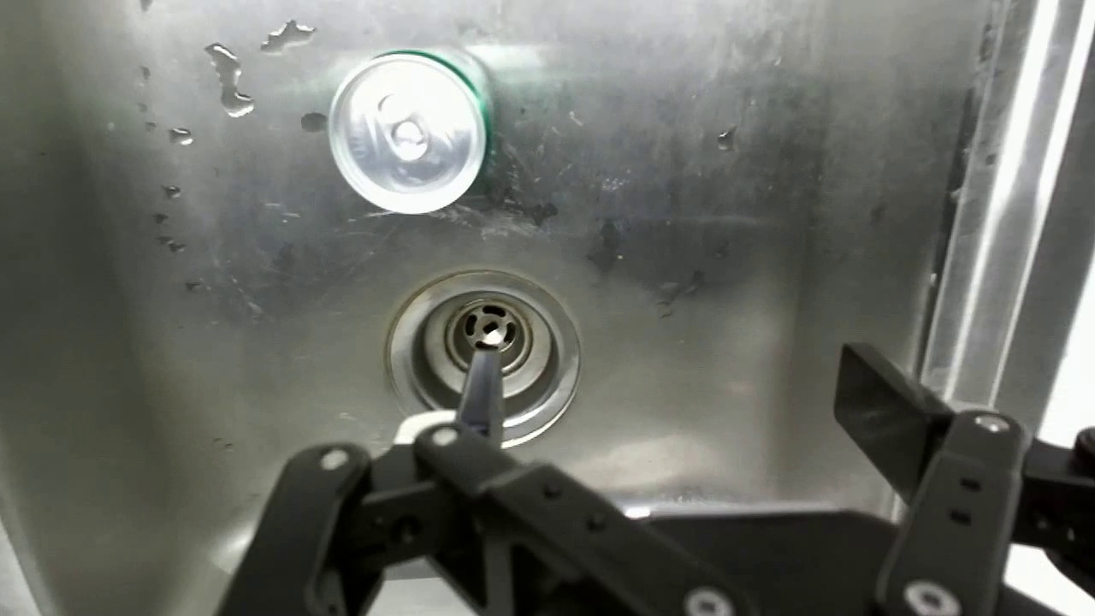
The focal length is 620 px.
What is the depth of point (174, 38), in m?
0.296
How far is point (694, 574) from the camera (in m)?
0.072
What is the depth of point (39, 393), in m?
0.284
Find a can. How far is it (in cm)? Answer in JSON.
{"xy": [408, 127], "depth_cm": 21.8}
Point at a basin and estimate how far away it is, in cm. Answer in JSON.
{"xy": [720, 199], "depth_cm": 33.8}
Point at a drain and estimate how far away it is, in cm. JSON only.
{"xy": [476, 309], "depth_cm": 38.0}
